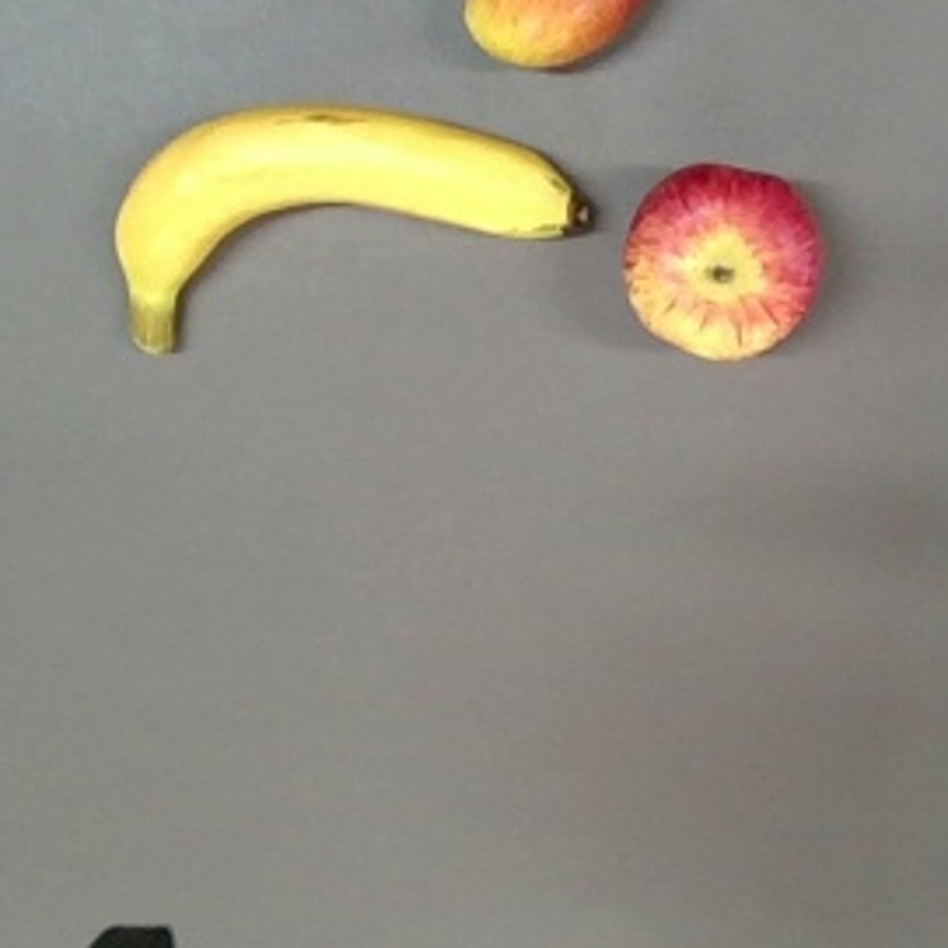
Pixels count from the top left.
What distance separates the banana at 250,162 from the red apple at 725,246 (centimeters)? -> The red apple at 725,246 lies at a distance from the banana at 250,162 of about 18.5 centimeters.
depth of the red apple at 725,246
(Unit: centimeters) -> Along the camera's viewing axis, the red apple at 725,246 is 49.2 centimeters out.
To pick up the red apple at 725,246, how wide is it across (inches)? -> The red apple at 725,246 has a width of 2.8 inches.
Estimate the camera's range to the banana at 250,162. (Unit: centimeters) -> In camera coordinates, the banana at 250,162 has a depth of 51.5 centimeters.
